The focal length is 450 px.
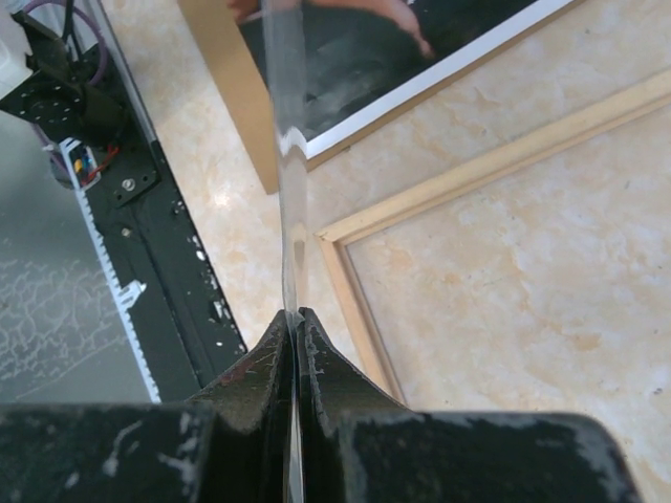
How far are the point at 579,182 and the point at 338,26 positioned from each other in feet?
0.858

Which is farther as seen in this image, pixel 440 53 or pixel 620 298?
pixel 440 53

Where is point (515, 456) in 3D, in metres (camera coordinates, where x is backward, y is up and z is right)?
(-0.032, -0.014, 0.012)

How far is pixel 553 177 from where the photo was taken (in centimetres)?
37.9

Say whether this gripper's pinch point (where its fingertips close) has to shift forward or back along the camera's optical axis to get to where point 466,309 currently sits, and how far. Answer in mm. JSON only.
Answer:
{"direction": "forward", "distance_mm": 245}

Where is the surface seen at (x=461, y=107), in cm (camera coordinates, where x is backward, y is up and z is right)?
(-40.5, 12.6, 11.0)

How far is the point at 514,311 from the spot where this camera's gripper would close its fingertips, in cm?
28.5

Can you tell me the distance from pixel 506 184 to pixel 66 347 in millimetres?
511

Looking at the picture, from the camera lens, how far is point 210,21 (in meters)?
0.488

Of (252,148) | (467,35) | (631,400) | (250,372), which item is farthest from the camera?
(252,148)

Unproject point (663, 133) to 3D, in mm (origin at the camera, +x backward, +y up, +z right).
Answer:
(-358, 90, 249)

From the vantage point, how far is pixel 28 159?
557 millimetres

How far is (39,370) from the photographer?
530 millimetres

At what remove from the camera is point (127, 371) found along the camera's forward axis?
491 mm

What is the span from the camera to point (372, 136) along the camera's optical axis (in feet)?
1.404

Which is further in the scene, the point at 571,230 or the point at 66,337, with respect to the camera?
the point at 66,337

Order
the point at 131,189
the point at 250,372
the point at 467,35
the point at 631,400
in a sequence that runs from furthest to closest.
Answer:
the point at 131,189 → the point at 467,35 → the point at 631,400 → the point at 250,372

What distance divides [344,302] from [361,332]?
31mm

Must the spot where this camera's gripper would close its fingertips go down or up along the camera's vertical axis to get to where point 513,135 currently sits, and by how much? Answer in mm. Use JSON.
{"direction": "up", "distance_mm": 119}

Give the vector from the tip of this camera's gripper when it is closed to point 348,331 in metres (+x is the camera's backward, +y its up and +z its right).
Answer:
(-0.275, -0.053, 0.024)

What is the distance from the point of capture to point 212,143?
480 mm

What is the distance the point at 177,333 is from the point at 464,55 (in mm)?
389

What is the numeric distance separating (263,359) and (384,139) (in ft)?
1.163

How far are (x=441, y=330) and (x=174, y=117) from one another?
36.2cm

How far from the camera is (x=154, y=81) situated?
20.01 inches

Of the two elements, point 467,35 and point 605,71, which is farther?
point 467,35

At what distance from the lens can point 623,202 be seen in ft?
1.192
